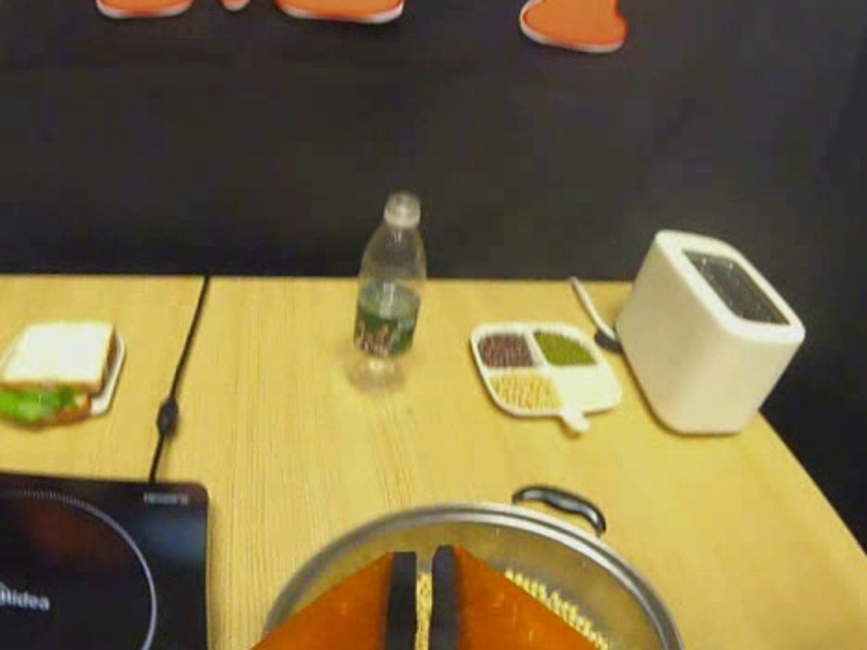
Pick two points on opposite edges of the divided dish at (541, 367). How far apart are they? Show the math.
Real size ≈ 16.2 cm
Edge pixels: (472, 351), (621, 392)
Size in the image = √((621 - 472)² + (392 - 351)²) = 155 px
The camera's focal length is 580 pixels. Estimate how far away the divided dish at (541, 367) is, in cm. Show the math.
Distance = focal length · real size / size in the image = 580 · 16.2 / 155 = 60.6 cm
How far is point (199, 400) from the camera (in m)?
0.494
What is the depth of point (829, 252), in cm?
65.6
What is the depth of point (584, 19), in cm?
56.3
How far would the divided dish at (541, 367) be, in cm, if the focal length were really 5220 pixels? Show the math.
Distance = focal length · real size / size in the image = 5220 · 16.2 / 155 = 545.6 cm
